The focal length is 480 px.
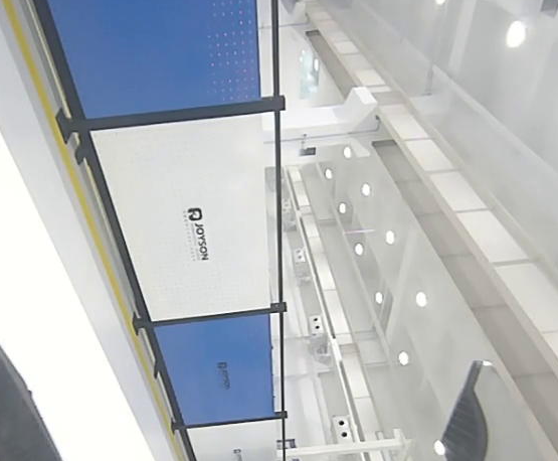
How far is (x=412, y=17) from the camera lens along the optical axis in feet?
21.749

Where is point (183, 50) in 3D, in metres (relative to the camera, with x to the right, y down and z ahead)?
(-0.445, -0.794, 2.284)

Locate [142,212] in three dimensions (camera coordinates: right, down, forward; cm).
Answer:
(-70.7, -8.4, 237.2)

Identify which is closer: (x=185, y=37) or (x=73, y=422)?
(x=73, y=422)

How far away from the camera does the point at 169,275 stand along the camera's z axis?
2577mm

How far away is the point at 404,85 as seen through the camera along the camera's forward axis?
676.1 cm

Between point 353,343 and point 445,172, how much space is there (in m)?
2.691

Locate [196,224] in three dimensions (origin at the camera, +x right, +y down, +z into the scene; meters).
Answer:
(-0.436, -0.021, 2.433)

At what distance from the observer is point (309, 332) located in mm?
6676

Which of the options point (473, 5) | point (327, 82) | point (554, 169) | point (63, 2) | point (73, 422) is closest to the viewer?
point (73, 422)

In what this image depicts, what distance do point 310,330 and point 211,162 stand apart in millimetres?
4765

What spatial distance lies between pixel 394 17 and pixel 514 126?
2.932 m

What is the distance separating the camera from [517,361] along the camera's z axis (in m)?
4.292

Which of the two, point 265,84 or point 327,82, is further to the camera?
point 327,82

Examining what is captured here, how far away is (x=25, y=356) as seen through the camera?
1.327 feet

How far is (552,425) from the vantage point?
3.837 m

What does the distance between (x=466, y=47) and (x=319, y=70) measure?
3.096m

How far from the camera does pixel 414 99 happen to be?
6.352m

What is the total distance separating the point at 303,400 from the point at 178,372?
3436 mm

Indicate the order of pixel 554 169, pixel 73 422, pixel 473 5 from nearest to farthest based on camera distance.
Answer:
pixel 73 422 → pixel 554 169 → pixel 473 5

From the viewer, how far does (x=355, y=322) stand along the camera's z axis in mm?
6818

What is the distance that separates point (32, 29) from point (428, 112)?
4.971 metres

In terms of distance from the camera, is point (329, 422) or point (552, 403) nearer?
point (552, 403)
